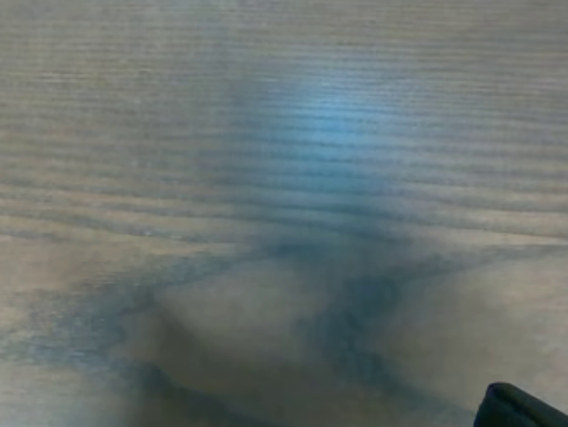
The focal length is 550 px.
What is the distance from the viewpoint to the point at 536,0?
0.27 meters

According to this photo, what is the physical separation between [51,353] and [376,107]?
0.532 ft

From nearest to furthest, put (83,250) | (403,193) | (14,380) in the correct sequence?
(14,380)
(83,250)
(403,193)

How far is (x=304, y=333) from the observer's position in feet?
0.64

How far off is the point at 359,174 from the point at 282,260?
0.05 meters

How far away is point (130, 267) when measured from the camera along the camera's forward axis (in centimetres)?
20.0

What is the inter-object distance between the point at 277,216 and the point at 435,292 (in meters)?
0.06

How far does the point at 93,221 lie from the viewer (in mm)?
205

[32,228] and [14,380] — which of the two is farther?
[32,228]

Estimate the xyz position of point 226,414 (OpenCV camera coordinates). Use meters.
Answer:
(-0.020, 0.067, 0.182)

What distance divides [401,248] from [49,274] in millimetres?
133

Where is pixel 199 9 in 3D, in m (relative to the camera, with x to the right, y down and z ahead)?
(-0.040, -0.095, 0.253)

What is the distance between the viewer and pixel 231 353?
7.50 inches

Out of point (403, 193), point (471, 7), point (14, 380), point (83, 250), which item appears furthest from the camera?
point (471, 7)

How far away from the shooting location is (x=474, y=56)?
10.00 inches

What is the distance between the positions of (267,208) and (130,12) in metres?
0.12

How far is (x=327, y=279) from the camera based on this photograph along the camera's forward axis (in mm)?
205

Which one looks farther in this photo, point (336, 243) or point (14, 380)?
point (336, 243)

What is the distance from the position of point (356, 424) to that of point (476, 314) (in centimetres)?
5.9

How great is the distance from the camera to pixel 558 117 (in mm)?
244

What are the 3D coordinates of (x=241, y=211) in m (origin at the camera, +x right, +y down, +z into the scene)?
(-0.017, -0.001, 0.213)

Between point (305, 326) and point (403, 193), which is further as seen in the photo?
point (403, 193)

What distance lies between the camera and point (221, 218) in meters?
0.21
